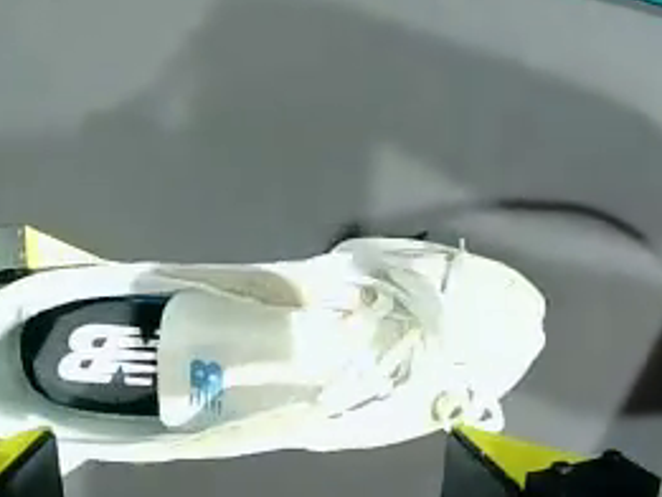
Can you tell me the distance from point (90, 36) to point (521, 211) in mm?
287

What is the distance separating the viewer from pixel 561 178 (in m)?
0.346

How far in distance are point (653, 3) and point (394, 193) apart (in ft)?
1.084

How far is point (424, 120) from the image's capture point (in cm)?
32.2

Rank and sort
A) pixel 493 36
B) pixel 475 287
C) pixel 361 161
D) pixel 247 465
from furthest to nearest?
pixel 493 36
pixel 361 161
pixel 247 465
pixel 475 287

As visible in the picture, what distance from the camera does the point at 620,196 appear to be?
361mm

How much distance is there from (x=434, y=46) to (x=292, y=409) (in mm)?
245

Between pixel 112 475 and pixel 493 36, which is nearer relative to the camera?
pixel 112 475

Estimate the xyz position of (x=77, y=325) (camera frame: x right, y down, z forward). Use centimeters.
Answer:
(-11.5, 3.6, 22.5)

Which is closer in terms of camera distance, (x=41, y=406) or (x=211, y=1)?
(x=41, y=406)

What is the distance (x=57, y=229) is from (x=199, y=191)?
0.081m

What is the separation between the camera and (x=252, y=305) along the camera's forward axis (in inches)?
7.94

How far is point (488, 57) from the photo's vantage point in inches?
13.28

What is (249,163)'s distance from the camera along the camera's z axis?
29.3 cm

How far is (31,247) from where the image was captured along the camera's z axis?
8.55 inches

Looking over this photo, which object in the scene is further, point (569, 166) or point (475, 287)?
point (569, 166)

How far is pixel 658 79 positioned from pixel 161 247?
414 millimetres

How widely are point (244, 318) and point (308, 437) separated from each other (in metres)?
0.054

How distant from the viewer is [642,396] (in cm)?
36.0

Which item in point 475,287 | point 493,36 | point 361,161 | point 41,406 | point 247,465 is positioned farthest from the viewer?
point 493,36

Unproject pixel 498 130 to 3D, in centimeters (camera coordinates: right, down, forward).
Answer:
(11.1, -7.6, 33.5)

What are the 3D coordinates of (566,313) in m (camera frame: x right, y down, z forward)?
(0.162, 0.043, 0.341)

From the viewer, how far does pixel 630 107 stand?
1.216ft
